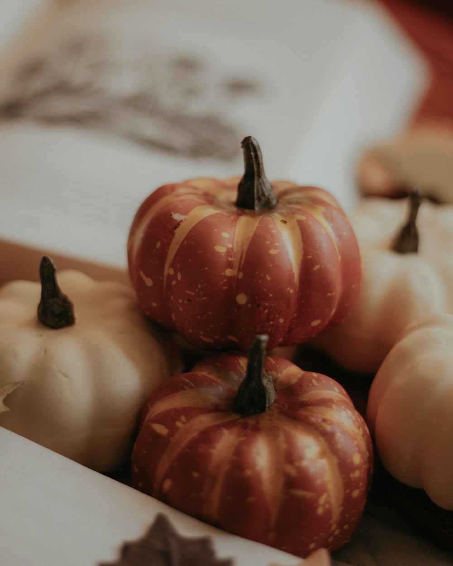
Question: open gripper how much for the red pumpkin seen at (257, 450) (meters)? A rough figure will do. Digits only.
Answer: 0.07

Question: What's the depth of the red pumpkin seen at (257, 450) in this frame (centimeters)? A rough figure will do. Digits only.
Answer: 28

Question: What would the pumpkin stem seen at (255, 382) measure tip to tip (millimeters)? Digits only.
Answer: 25

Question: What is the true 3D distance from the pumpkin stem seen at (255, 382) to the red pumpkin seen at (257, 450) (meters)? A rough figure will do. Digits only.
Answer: 0.02

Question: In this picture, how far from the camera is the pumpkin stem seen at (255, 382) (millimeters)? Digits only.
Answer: 282

